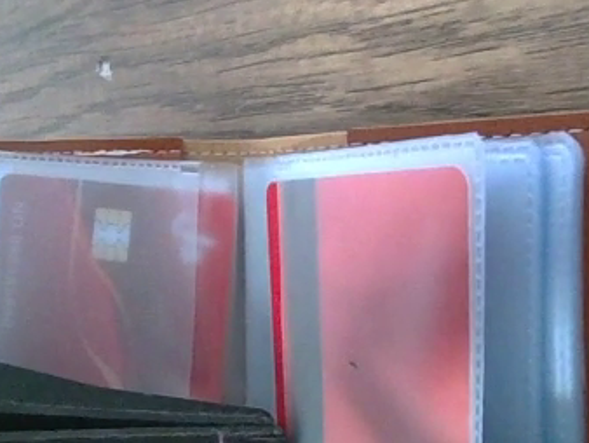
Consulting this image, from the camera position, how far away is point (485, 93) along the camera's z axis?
10.9 cm

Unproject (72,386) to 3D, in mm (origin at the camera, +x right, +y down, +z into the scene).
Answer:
(-38, 29, 120)

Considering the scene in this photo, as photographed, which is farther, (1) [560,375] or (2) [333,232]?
(2) [333,232]

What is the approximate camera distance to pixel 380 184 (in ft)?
0.35

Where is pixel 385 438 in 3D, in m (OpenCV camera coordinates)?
(0.014, 0.034, 0.105)

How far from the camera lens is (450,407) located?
0.312 feet

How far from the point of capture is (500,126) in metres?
0.11

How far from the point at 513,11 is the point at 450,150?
0.03m

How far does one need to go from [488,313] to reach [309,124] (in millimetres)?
57

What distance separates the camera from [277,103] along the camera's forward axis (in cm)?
14.1

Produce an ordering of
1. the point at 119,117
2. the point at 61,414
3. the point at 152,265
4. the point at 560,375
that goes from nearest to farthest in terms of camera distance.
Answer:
the point at 560,375 → the point at 61,414 → the point at 152,265 → the point at 119,117

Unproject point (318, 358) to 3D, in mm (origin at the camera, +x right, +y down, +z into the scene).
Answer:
(4, 24, 118)

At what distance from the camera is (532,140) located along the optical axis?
0.09 metres

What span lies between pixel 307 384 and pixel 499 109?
0.189ft

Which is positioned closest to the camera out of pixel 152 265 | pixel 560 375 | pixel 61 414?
pixel 560 375

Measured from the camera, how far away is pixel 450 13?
11.4cm

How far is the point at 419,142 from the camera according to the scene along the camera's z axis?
10.0cm

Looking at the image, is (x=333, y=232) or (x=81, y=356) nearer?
(x=333, y=232)

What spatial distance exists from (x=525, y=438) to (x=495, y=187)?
35 millimetres

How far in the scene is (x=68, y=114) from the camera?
7.75 inches

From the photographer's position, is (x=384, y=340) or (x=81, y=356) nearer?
(x=384, y=340)

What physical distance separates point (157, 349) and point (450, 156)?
7.7cm
